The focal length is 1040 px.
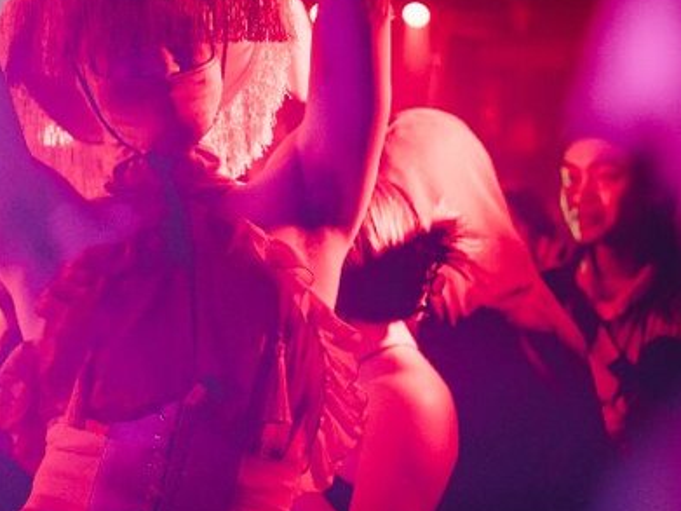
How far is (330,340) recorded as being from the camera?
2370mm

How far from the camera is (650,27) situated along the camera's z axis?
128 inches

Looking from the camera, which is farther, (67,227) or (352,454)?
(352,454)

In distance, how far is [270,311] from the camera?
2.26 metres

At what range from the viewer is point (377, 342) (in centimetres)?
282

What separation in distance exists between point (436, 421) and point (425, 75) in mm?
1025

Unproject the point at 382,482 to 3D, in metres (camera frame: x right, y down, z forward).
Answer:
(0.10, 0.59, 2.76)

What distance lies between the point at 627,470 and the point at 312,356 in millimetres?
1133

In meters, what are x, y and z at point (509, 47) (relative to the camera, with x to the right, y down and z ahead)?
(0.50, -0.62, 3.22)

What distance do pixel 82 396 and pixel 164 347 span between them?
0.20m

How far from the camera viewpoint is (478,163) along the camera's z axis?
3.09 meters

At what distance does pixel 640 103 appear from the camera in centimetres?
323

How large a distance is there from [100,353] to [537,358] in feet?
4.35

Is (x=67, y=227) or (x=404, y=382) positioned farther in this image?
(x=404, y=382)

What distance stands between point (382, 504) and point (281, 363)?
69cm

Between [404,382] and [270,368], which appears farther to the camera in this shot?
[404,382]

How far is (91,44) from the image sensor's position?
89.1 inches

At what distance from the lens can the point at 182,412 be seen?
2.21 metres

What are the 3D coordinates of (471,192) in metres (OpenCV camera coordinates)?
(0.36, -0.18, 3.04)

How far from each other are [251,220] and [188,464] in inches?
22.5

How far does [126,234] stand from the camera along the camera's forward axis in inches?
90.6
